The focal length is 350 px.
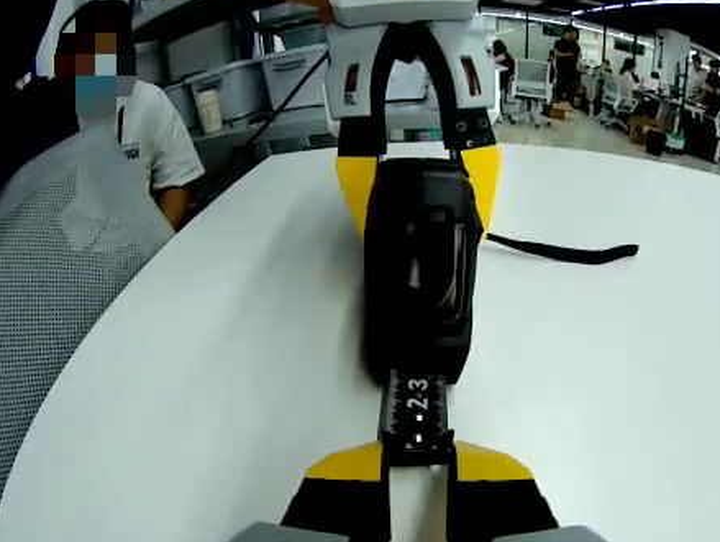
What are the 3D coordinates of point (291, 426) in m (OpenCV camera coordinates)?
(-0.033, 0.069, 0.144)

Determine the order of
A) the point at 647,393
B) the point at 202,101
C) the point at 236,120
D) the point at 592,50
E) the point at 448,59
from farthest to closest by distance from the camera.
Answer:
the point at 592,50 → the point at 236,120 → the point at 202,101 → the point at 448,59 → the point at 647,393

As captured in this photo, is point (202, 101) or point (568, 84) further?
point (568, 84)

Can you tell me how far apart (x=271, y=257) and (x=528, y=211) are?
222 millimetres

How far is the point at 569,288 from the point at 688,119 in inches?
196.83

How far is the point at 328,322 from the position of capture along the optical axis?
0.198 meters

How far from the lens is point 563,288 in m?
0.191

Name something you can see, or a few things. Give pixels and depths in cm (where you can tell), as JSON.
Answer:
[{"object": "blade", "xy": [417, 414], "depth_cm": 12.8}, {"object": "case", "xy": [420, 268], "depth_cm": 12.7}, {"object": "seated person", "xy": [113, 122]}, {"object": "mesh chair", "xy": [7, 321]}]

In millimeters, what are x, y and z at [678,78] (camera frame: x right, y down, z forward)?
(4131, -2773, 2645)

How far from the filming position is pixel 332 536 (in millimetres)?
55

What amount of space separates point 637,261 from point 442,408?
0.199 metres

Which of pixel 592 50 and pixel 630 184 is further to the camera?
pixel 592 50

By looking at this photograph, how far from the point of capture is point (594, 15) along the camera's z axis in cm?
370.6

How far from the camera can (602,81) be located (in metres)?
3.541

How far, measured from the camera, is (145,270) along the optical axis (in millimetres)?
291

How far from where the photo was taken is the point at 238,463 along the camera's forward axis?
0.425 ft

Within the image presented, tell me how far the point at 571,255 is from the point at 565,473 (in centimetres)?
15.8

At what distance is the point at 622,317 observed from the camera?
0.161 meters
